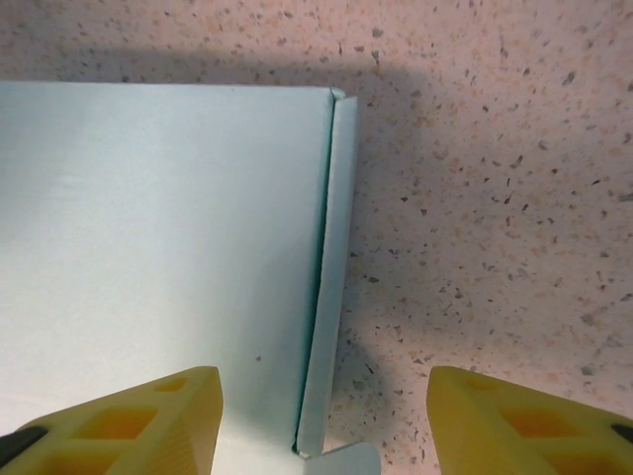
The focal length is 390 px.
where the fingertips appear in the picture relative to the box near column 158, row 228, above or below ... below
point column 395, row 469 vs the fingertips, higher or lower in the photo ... lower
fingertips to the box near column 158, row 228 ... 63 millimetres
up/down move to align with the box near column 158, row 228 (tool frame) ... up 27 millimetres
